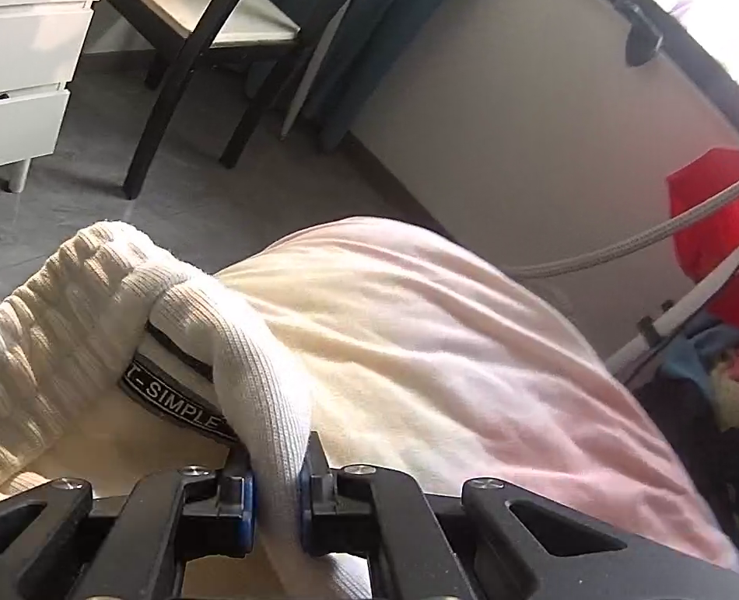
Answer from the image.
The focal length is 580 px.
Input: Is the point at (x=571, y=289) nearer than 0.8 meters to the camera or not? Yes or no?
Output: No.
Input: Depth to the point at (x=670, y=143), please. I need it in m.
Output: Maybe 1.24 meters.
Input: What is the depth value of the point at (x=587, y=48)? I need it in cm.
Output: Approximately 128 centimeters.
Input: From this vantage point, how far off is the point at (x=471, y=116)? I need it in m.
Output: 1.50 meters from the camera.
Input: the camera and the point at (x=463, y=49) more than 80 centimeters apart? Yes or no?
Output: Yes.
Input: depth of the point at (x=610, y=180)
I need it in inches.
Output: About 53 inches.
